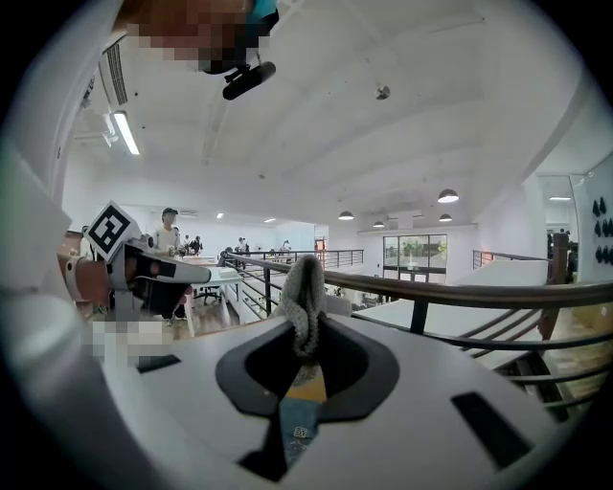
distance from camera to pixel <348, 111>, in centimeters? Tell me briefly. The camera is separated from pixel <348, 111> by 205.6 centimeters.
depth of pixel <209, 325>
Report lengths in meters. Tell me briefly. Pixel <209, 325> sits 1.833 meters from the camera.
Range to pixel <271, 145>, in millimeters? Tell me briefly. Looking through the camera, pixel <271, 145> is about 2939 millimeters away.
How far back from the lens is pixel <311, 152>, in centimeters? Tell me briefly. Measured from the camera, pixel <311, 152> is 321.5 centimeters away.
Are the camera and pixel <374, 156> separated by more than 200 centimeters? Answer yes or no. Yes
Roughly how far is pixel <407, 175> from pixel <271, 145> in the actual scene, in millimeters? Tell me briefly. The Euclidean distance from pixel <407, 175> to pixel <271, 145> measures 3730 millimeters.
